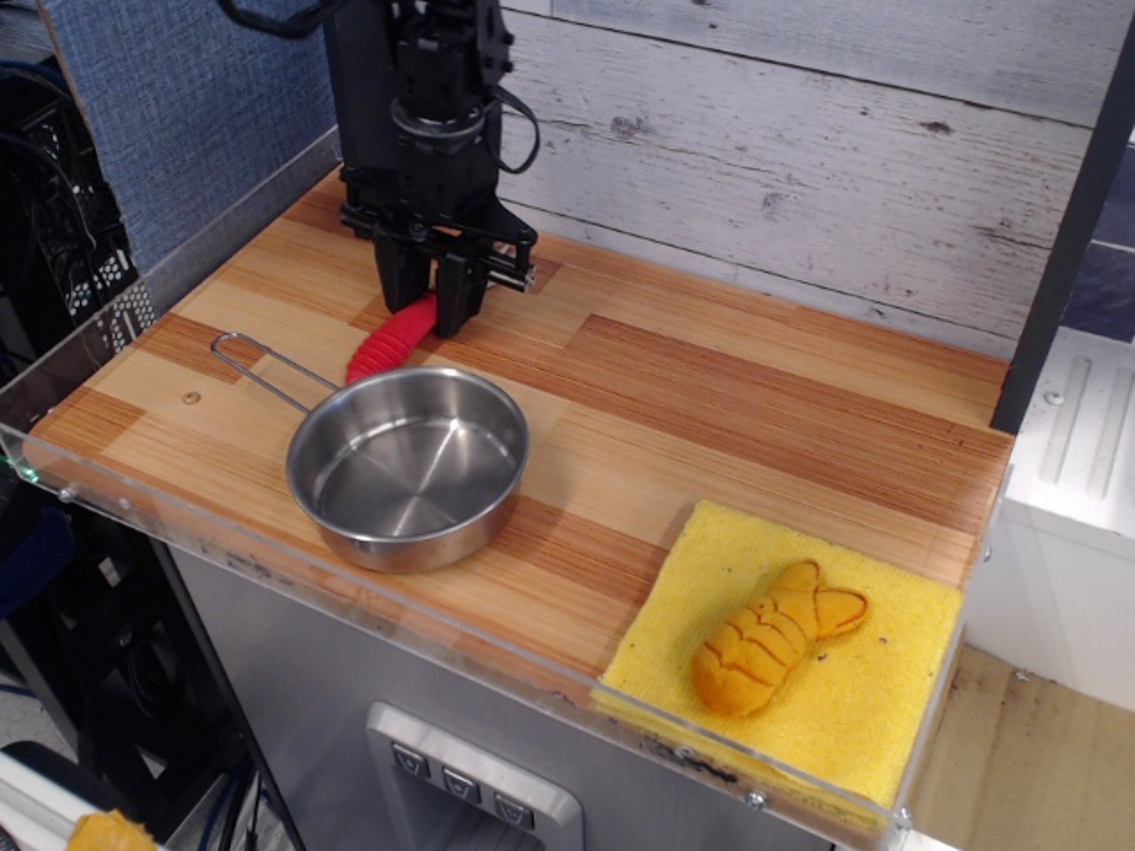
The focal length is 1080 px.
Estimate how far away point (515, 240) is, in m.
0.48
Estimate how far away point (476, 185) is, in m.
0.49
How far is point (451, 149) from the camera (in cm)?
46.0
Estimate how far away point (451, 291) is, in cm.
50.0
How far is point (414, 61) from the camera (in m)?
0.44
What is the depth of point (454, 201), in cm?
47.7
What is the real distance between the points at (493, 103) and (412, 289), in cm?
10.0
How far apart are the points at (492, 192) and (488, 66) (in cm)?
7.5
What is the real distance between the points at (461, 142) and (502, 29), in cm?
4.9
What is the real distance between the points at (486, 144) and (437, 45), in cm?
6.1
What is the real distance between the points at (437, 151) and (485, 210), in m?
0.04
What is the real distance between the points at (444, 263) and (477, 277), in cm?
1.8
